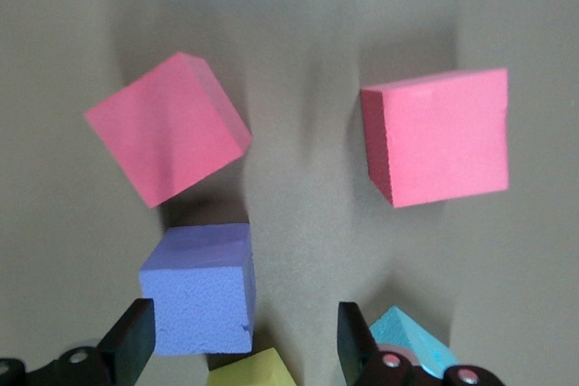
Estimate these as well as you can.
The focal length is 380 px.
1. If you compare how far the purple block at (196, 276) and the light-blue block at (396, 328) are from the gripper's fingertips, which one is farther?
The light-blue block
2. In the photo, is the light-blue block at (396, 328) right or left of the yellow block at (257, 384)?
Right
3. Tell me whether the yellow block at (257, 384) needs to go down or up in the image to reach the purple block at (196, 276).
Up
